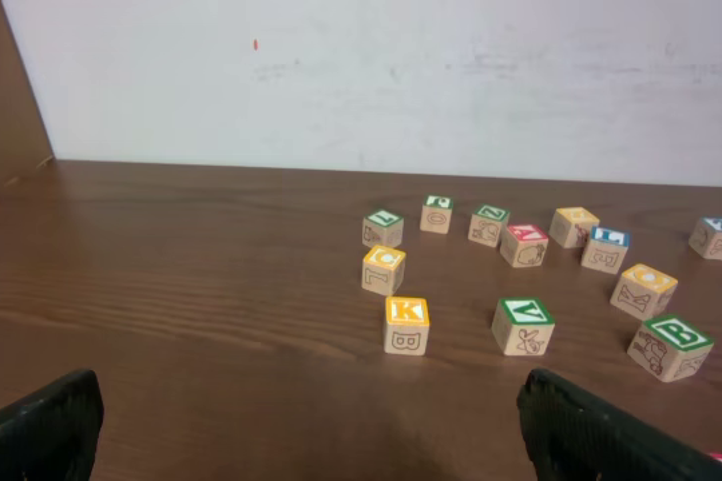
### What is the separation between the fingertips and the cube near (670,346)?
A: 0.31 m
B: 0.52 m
A

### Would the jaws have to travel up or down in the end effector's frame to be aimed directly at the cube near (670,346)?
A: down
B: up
A

